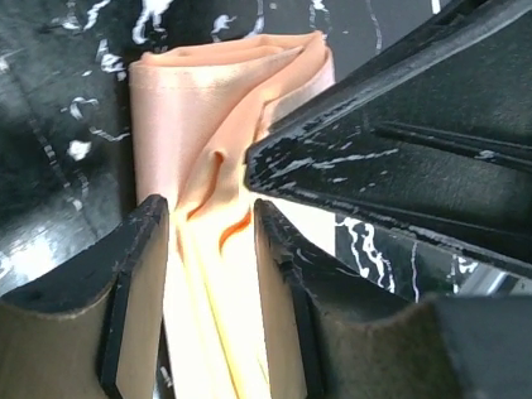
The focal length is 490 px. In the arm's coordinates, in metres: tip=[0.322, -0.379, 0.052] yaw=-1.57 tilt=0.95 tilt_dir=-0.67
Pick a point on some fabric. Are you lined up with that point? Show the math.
Fabric: at (206, 100)
Where the gripper would land if it went straight down: (178, 197)
Error right in the picture ≈ 0.007 m
Error up in the picture ≈ 0.032 m
Picture right, in the arm's axes = (cos(yaw), sin(yaw)) = (cos(-1.57), sin(-1.57)) = (0.001, -1.000)
Picture up, in the arm's axes = (-sin(yaw), cos(yaw)) = (1.000, 0.001)
Move = error right * picture right + error up * picture up = 0.007 * (0.001, -1.000) + 0.032 * (1.000, 0.001) = (0.032, -0.007) m
Target = tip + move = (0.322, -0.379) + (0.032, -0.007) = (0.354, -0.386) m
Length of the move = sqrt(0.032^2 + (-0.007)^2) = 0.033 m
Lined up (within 0.02 m)? 0.033 >= 0.02, so no
